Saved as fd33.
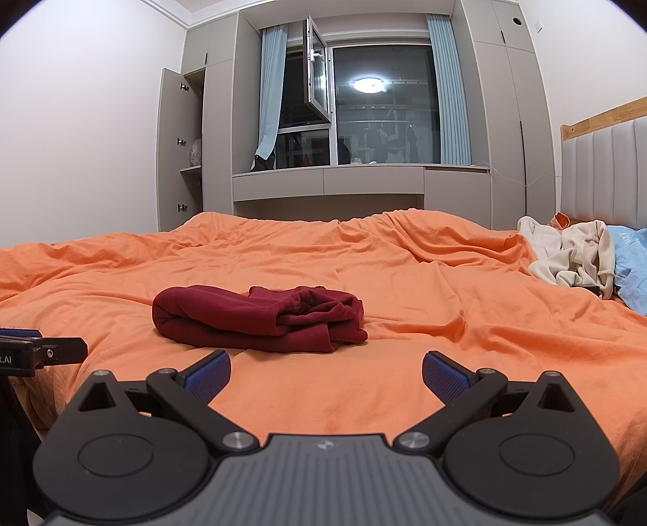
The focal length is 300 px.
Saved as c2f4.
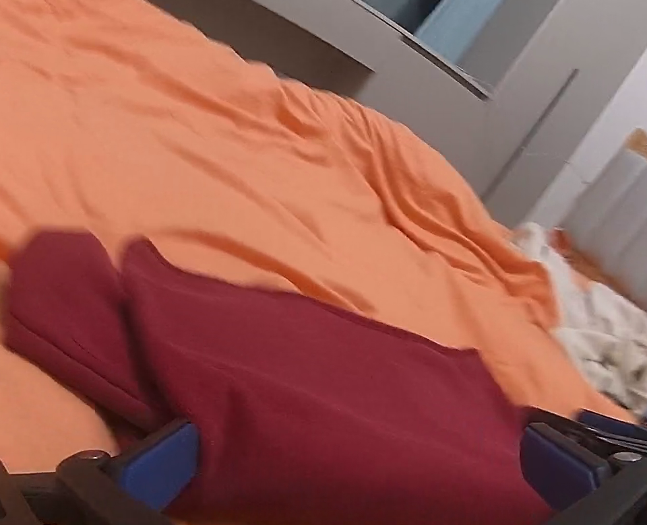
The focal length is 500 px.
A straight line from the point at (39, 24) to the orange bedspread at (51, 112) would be 45 cm long.
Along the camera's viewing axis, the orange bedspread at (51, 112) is 50 cm out.
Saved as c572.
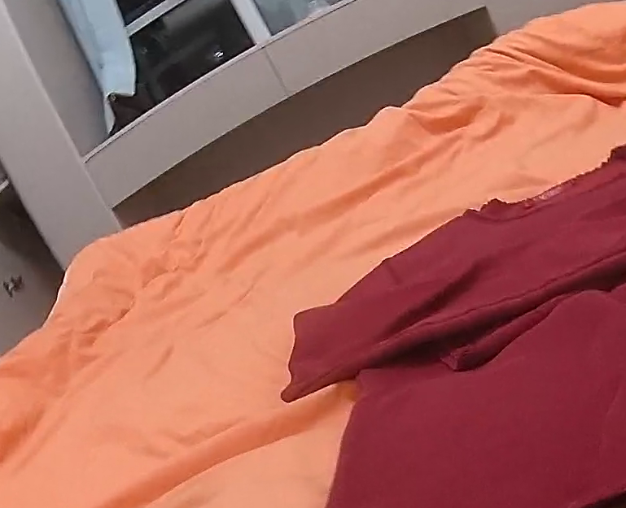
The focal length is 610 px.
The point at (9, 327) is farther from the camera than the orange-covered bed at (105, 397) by 133 cm.
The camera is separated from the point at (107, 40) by 223 cm.
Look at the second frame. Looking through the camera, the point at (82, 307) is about 22 cm away.
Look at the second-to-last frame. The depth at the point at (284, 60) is 189 cm.
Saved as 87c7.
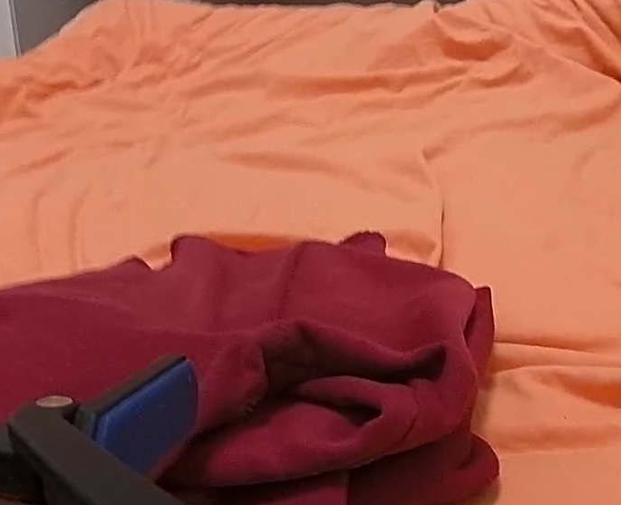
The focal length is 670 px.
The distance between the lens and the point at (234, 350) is 23 cm.
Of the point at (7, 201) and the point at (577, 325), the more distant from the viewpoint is the point at (7, 201).
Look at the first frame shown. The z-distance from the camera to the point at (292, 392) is 23 cm.
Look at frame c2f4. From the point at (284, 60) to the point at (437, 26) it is 85 cm.
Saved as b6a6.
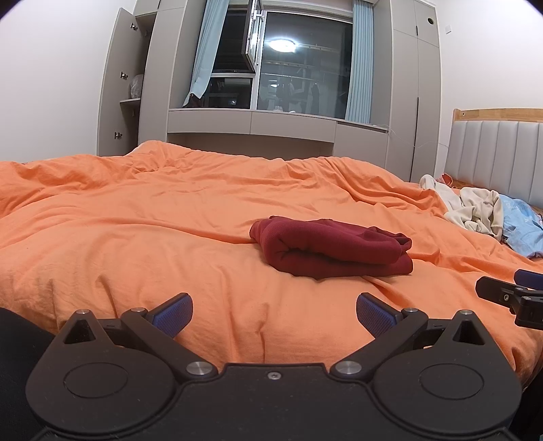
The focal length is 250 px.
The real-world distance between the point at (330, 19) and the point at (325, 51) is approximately 44 cm.
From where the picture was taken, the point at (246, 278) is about 25 cm away.
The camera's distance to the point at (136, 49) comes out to 170 cm.
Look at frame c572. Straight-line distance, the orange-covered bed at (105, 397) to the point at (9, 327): 159 cm.
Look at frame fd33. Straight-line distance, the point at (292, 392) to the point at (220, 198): 221 cm.
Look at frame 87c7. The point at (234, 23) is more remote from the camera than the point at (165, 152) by 49 cm.
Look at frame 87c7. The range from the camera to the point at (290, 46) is 111 cm.
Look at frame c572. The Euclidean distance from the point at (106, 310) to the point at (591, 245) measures 100 cm.
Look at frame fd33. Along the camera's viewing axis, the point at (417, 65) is 233 cm out.
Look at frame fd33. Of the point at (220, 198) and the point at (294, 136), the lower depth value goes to the point at (220, 198).
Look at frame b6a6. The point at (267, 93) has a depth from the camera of 254 cm.
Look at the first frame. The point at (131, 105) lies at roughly 156 cm from the camera.
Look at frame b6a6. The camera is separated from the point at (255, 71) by 228 cm.
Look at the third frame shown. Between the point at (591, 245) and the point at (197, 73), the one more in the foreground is the point at (591, 245).
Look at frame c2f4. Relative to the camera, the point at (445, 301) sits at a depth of 72 cm.
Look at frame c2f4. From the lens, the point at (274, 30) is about 181 cm away.
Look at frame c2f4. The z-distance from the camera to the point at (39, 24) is 76 cm.
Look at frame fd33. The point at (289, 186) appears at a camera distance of 204 cm.
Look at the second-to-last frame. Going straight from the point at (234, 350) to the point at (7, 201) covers 54 cm.
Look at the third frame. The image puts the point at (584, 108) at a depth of 84 cm.
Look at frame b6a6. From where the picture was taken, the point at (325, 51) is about 239 cm away.
